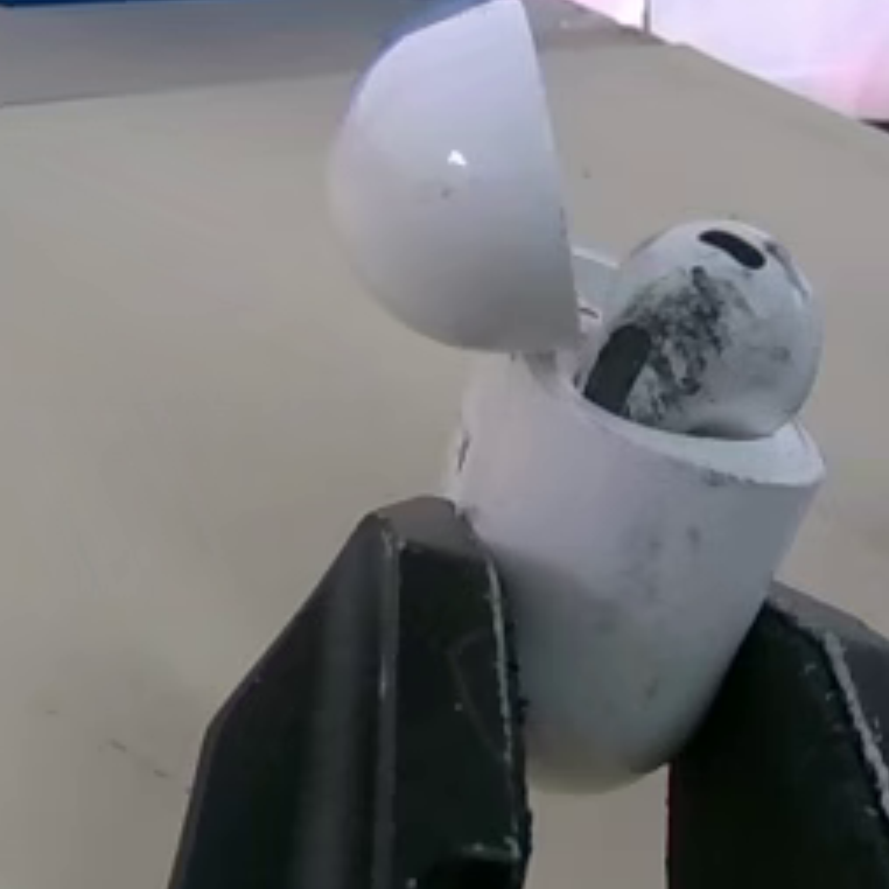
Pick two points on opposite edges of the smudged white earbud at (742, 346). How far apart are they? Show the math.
Real size ≈ 1.2 cm
Endpoints: (613, 293), (814, 376)
Apparent size = √((814 - 613)² + (376 - 293)²) = 217 px
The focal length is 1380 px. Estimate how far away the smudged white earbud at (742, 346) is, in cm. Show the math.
Distance from the camera = focal length · real size / apparent size = 1380 · 1.2 / 217 = 7.6 cm
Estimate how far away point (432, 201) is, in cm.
7.3
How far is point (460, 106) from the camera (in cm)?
7.3
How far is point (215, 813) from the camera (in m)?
0.067
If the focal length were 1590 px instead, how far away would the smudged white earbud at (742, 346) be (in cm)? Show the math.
Distance from the camera = focal length · real size / apparent size = 1590 · 1.2 / 217 = 8.8 cm
